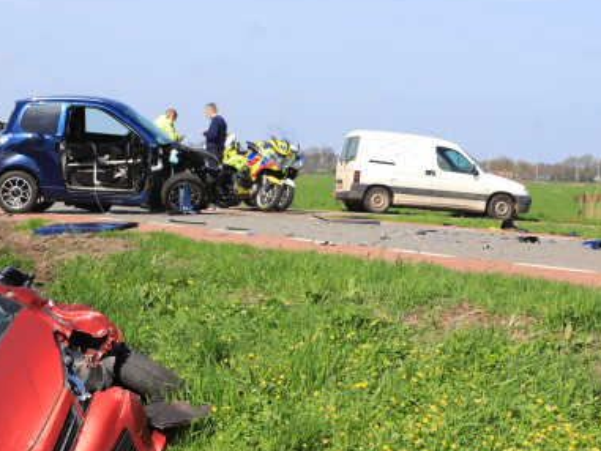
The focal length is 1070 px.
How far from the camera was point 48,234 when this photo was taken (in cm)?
1266

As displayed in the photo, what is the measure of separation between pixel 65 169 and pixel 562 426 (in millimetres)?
12954

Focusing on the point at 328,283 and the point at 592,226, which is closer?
the point at 328,283

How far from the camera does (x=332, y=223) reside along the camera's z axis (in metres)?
18.2

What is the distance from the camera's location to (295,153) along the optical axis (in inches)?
904

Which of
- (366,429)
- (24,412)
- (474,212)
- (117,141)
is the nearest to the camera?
(24,412)

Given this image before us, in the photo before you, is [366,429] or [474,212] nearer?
[366,429]

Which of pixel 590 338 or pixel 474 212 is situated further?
pixel 474 212

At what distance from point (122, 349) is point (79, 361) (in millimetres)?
396

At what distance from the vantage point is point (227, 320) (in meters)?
8.32

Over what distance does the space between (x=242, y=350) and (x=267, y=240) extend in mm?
5911

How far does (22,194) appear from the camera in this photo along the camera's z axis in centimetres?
1772

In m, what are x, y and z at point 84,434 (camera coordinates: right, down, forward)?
(-1.05, 1.02, 5.23)

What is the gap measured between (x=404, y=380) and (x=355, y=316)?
3.87ft

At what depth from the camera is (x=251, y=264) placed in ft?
34.8

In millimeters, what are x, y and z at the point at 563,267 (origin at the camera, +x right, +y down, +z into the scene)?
(3016, 474, 12371)

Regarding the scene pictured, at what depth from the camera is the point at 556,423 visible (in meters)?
6.10

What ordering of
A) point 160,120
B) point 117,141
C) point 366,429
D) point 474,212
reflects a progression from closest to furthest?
1. point 366,429
2. point 117,141
3. point 160,120
4. point 474,212

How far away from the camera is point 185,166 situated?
59.3 ft

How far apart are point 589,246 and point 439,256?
136 inches

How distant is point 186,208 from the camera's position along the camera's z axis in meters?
17.9

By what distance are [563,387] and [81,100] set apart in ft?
41.1

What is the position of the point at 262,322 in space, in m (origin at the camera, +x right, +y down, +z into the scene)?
(-0.30, 0.75, 8.30)
